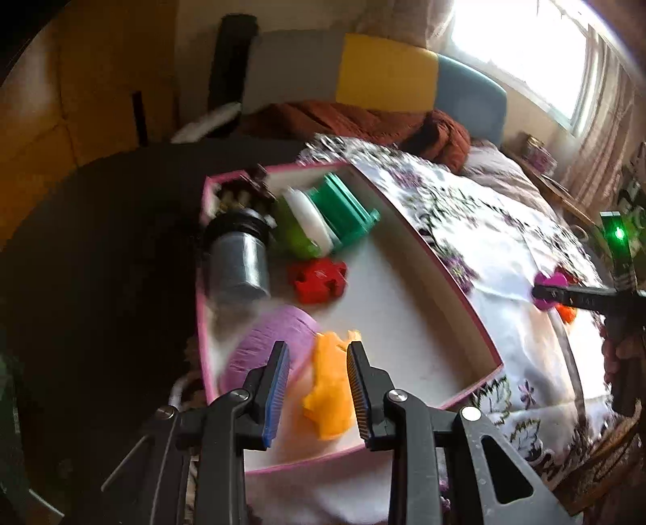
Input: What depth does the camera see pixel (422, 298) at, in centimetres? Roughly is fine.
Output: 20 centimetres.
Input: I need to know which of pixel (123, 240) and pixel (137, 323) is farther from the camera.
Output: Pixel (123, 240).
Input: In this picture, how far from the camera is pixel (465, 269), in centimetres? Roughly is fine.
Output: 24 centimetres.
Input: How far does pixel (309, 332) lie from the point of view of this shot, in centimetres? Roughly is fine.
Output: 15 centimetres.
